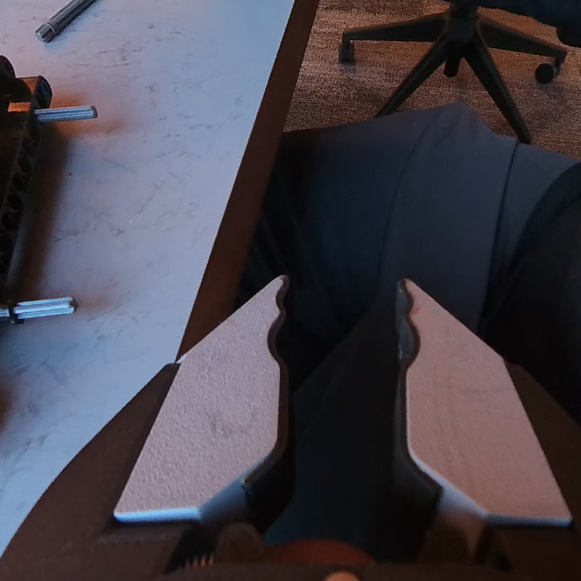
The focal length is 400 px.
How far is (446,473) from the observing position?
63 millimetres

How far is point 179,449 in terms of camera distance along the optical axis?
0.07 meters

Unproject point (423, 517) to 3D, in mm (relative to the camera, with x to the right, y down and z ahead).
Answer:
(25, 42, 66)

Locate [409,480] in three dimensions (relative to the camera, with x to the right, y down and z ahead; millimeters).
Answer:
(22, 34, 67)

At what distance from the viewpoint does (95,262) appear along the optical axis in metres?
0.14

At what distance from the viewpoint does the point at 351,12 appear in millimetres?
1388

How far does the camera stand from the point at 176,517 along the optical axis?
6.3cm

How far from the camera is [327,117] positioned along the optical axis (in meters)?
1.15

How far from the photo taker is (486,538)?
5.6 cm

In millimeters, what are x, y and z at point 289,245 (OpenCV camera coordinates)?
(3, -31, 309)

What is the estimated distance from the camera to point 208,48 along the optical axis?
20.0 centimetres

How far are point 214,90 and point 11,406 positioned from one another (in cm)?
14.0

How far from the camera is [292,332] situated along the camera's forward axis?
0.28 meters
